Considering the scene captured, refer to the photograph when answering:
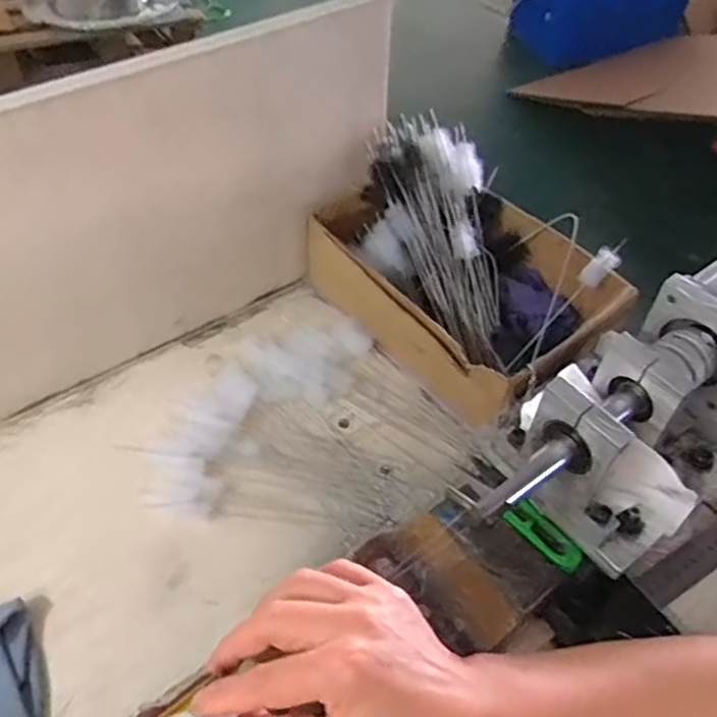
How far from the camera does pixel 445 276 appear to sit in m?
0.66

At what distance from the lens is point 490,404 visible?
582mm

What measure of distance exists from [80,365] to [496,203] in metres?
0.45

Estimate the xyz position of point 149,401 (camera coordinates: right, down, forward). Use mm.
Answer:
(-192, 40, 622)

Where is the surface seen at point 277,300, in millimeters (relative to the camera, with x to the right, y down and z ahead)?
(-87, -62, 733)

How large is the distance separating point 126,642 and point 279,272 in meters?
0.39

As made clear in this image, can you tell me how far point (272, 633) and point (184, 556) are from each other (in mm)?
236

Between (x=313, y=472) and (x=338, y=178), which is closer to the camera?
(x=313, y=472)

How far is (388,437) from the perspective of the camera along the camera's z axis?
0.63m

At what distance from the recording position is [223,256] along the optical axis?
703 millimetres

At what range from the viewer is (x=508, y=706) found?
0.32 metres

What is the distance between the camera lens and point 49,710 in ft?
1.53

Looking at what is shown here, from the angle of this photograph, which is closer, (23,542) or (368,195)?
(23,542)

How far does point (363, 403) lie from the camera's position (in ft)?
2.13

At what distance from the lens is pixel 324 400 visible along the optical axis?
0.65 metres

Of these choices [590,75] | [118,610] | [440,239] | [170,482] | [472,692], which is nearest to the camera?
[472,692]

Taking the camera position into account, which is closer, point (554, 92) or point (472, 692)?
point (472, 692)

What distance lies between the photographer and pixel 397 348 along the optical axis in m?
0.67

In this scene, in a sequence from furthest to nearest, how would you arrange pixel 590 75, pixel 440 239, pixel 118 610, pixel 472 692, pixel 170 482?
pixel 590 75 > pixel 440 239 > pixel 170 482 > pixel 118 610 > pixel 472 692

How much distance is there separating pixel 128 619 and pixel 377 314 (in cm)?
34.0

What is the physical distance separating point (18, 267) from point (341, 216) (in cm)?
31.7

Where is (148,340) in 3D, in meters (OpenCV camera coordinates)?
(-0.210, -0.018, 0.679)

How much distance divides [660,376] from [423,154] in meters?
0.35
